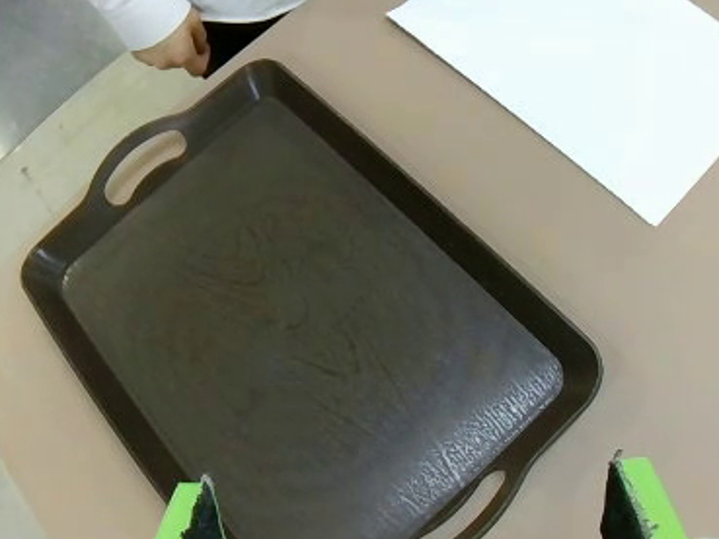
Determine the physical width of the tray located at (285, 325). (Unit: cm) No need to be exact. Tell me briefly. Just about 29 cm.
